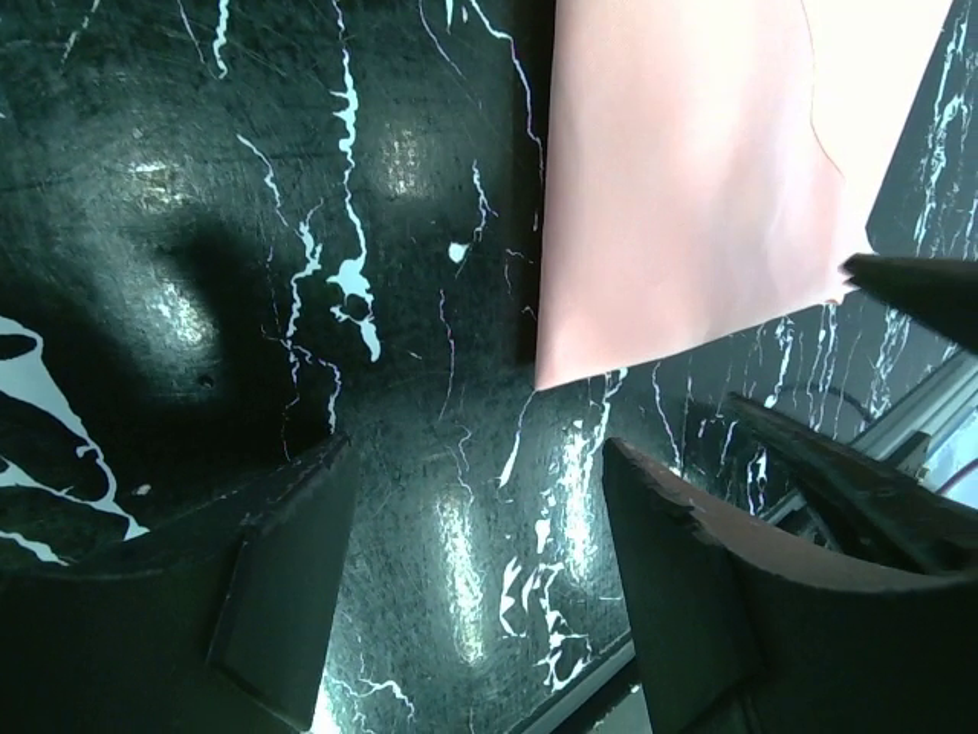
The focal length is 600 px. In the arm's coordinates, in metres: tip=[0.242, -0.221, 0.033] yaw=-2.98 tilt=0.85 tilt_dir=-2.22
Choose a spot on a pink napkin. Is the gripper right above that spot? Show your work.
Pink napkin: pixel (725, 130)
Where the gripper would land: (426, 418)
Error right in the picture: about 0.109 m
Error up in the picture: about 0.080 m
Picture right, in the arm's axes = (cos(yaw), sin(yaw)) = (cos(-2.98), sin(-2.98)) = (-0.987, -0.161)
Picture up, in the arm's axes = (-sin(yaw), cos(yaw)) = (0.161, -0.987)
Move = error right * picture right + error up * picture up = 0.109 * (-0.987, -0.161) + 0.080 * (0.161, -0.987) = (-0.095, -0.097) m
Target = tip + move = (0.242, -0.221) + (-0.095, -0.097) = (0.147, -0.318) m
Distance to move = sqrt((-0.095)^2 + (-0.097)^2) = 0.136 m
Lined up (within 0.02 m)? 0.136 >= 0.02, so no
